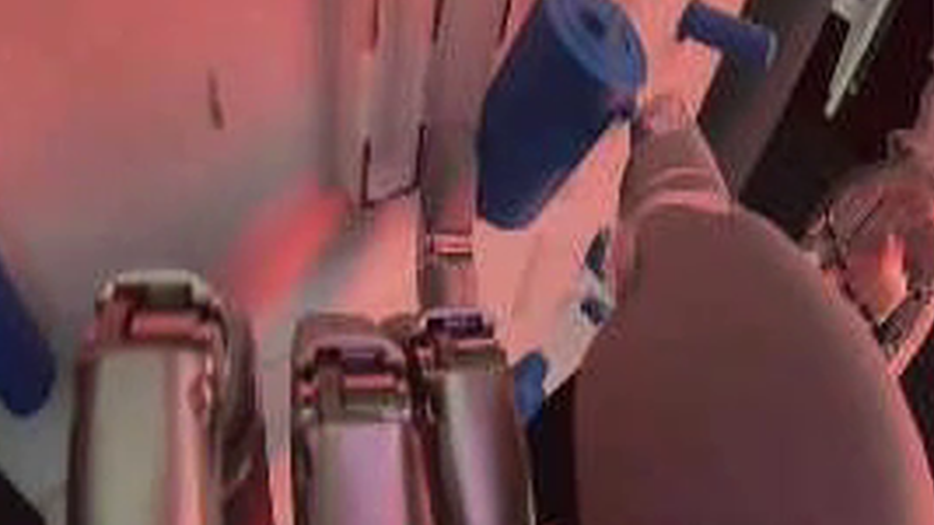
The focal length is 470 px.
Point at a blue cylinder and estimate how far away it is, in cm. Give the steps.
Position in the image: (554, 92)
Opposite edges: (493, 77), (606, 133)
Span in pixels = √((606 − 493)² + (133 − 77)²) = 126 px
Physical span ≈ 3.2 cm
Depth = focal length × physical span / span in pixels = 470 × 3.2 / 126 = 11.9 cm
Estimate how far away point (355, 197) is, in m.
0.131
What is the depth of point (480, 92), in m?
0.126
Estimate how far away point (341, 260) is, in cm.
13.8
